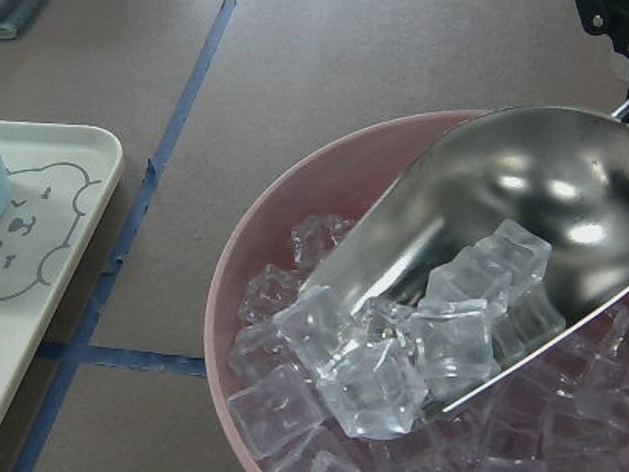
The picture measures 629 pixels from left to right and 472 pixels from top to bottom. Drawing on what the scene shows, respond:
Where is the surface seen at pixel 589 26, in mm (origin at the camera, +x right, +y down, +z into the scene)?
(118, -89, 301)

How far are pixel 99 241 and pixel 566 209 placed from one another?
10.36 inches

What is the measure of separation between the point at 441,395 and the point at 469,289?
38mm

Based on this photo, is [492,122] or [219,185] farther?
[219,185]

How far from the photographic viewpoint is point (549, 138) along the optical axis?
10.40 inches

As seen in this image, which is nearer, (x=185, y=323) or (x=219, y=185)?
(x=185, y=323)

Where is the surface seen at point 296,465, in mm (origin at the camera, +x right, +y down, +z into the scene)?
(-6, 74, 235)

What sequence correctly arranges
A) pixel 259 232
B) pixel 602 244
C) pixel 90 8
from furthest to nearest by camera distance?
pixel 90 8 → pixel 259 232 → pixel 602 244

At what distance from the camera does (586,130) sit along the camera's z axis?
26.0 cm

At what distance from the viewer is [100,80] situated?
1.660ft

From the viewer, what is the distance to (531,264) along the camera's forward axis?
0.807ft

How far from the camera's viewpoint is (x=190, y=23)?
545mm

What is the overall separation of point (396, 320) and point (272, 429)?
2.25 inches

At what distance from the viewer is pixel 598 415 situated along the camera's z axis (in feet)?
0.866

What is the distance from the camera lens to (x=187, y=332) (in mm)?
365

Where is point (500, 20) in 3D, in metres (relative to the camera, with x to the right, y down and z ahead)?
(0.136, -0.158, 0.519)

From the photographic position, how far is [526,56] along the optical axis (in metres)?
0.490

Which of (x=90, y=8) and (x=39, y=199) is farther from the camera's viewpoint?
(x=90, y=8)

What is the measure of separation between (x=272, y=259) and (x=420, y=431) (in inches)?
3.54

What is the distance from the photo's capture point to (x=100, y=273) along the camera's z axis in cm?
39.4

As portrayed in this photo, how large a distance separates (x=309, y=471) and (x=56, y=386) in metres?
0.167

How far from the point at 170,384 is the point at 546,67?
1.057 ft

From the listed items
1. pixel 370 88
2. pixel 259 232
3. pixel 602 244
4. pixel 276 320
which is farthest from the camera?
pixel 370 88
